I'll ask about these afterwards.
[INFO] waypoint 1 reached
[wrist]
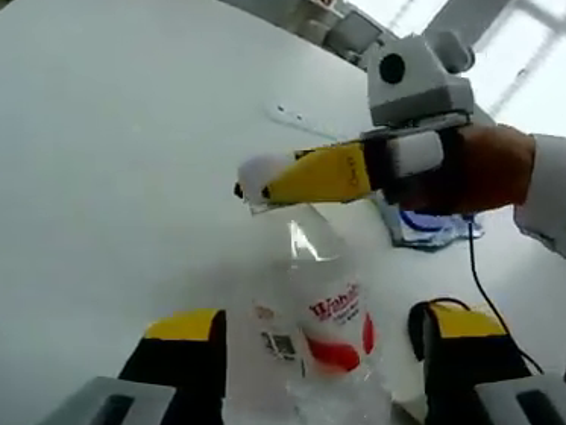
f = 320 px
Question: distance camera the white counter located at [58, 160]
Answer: ~20.9cm

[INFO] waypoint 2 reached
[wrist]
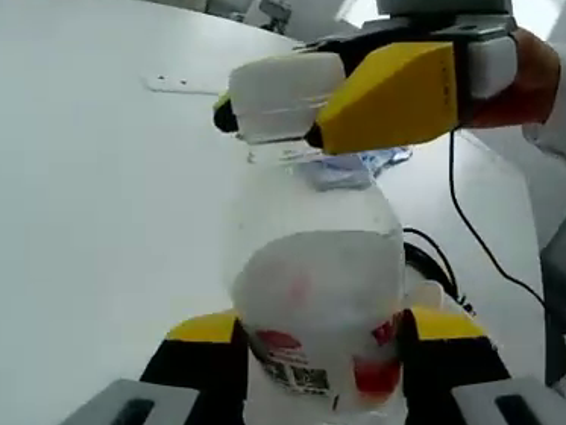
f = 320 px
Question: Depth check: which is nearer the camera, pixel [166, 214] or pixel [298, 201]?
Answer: Pixel [298, 201]

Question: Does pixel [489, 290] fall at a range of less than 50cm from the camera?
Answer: Yes

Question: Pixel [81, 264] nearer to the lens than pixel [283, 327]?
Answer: No

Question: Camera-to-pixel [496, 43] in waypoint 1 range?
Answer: ~209.7cm

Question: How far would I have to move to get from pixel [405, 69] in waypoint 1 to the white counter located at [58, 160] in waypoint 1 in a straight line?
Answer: ~27.6cm

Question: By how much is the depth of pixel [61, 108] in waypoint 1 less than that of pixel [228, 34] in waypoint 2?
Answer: 54.0cm

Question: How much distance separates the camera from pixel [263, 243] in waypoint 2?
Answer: ~8.9cm

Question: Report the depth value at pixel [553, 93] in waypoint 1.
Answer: ~171.4cm

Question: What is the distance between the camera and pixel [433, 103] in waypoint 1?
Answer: ~18.8cm

